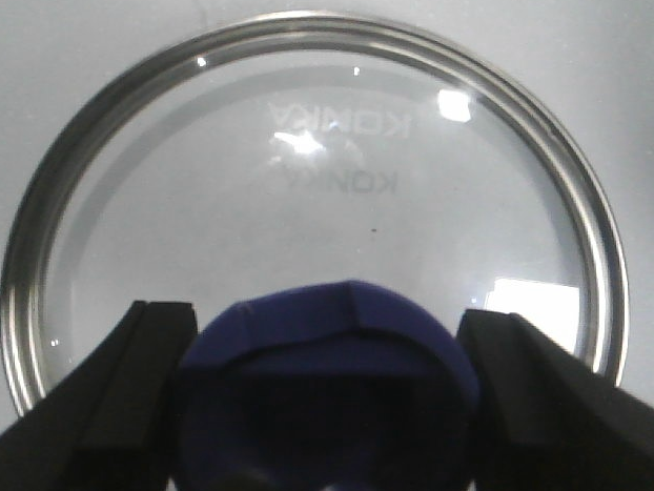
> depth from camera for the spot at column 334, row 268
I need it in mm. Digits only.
158
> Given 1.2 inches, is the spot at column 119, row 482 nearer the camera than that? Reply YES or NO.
NO
